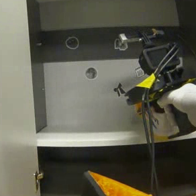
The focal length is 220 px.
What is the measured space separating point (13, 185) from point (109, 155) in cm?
45.4

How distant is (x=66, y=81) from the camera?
704 millimetres

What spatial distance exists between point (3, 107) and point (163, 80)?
266mm

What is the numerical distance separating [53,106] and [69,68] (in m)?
0.157

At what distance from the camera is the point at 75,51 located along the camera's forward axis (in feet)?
2.256

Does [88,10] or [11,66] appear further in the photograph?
[88,10]

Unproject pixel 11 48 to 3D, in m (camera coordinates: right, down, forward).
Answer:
(-0.137, -0.090, 0.314)

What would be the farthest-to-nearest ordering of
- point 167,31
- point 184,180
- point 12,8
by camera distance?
1. point 167,31
2. point 184,180
3. point 12,8

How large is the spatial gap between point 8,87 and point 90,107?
445 mm

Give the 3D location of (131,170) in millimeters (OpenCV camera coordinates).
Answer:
(117, 256, 639)

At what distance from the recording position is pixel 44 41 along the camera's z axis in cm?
67.1

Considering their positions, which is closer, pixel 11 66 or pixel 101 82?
pixel 11 66

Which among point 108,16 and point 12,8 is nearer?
point 12,8

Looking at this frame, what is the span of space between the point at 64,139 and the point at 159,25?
1.740ft

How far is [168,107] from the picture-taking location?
0.392m

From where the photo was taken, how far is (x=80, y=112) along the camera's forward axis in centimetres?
72.9

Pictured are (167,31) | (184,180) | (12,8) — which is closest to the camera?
(12,8)

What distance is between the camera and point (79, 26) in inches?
26.44

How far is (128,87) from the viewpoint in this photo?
724mm

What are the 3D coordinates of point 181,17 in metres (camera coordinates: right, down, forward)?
(0.306, -0.293, 0.653)

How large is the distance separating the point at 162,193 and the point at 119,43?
20.96 inches

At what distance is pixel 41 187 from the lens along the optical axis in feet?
1.781

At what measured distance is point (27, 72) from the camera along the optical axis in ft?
1.319
